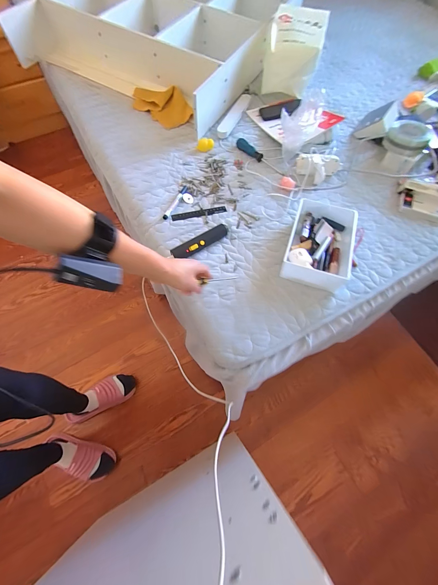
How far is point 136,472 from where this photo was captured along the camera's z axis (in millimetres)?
844

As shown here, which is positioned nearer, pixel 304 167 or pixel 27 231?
pixel 27 231

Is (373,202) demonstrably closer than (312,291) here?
No

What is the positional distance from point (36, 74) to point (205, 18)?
2.690ft

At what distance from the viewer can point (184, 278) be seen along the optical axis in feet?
1.333

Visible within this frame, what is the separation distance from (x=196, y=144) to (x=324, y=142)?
1.404ft

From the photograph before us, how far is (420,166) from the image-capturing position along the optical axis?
80.6 cm

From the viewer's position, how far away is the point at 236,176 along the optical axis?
2.567 ft

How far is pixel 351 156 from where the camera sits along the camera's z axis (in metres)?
0.818

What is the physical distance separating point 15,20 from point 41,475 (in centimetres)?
157.9

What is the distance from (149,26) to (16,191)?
129.3 centimetres

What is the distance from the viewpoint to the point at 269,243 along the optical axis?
663 millimetres

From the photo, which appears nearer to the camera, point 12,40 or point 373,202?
point 373,202

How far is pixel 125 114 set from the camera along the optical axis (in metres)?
0.893

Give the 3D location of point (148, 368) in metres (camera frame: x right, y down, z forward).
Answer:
(-0.269, 0.293, 0.954)

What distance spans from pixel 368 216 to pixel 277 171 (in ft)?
1.006

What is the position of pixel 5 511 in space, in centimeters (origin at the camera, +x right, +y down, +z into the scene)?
(-69.1, 70.7, 80.2)

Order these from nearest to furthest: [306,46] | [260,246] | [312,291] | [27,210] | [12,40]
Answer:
[27,210], [312,291], [260,246], [306,46], [12,40]

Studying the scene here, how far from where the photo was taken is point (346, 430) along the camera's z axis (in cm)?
86.8

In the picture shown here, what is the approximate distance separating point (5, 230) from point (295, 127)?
75.2 cm

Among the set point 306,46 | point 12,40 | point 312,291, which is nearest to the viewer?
point 312,291

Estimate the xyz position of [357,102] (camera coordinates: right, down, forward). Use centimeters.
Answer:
(53.3, -72.7, 95.3)

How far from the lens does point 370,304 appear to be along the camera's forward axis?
58.3 centimetres
